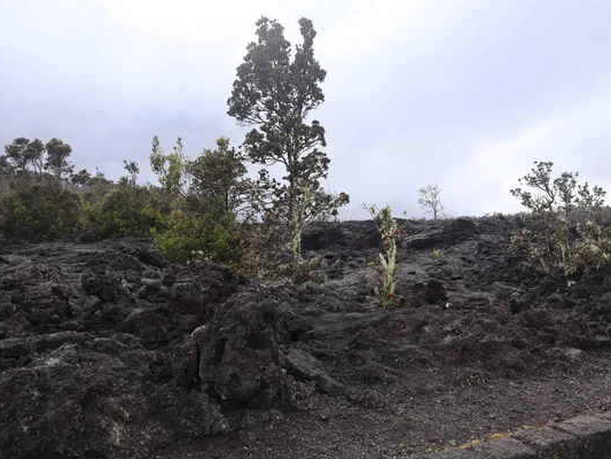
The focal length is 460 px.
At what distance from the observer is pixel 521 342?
6747 millimetres

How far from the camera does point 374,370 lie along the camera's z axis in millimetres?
5667

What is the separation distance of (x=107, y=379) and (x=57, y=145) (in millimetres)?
39535

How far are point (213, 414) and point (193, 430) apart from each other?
226 mm

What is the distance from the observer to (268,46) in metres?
22.0

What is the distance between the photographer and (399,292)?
10103 mm

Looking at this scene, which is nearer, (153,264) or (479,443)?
(479,443)

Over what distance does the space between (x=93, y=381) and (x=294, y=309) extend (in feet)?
15.1

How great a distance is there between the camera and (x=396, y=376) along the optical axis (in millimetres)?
5629

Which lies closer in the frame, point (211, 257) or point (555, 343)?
point (555, 343)

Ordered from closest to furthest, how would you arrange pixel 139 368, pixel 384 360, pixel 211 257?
pixel 139 368, pixel 384 360, pixel 211 257

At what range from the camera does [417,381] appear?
5.66 metres

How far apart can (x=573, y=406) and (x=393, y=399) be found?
198cm

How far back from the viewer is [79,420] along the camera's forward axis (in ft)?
13.0

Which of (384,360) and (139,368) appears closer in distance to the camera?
(139,368)

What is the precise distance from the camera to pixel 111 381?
4.44m

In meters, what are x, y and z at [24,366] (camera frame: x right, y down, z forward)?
(-2.94, 1.43, 4.90)

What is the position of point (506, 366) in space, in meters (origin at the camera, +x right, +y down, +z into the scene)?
(2.66, 1.82, 6.14)

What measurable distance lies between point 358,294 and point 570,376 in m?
5.47

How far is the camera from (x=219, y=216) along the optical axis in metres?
11.6

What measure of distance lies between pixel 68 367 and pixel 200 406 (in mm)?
1464

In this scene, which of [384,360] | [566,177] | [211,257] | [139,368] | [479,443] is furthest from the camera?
[566,177]

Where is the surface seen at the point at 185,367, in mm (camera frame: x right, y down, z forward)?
(-1237, 1420, 4791)
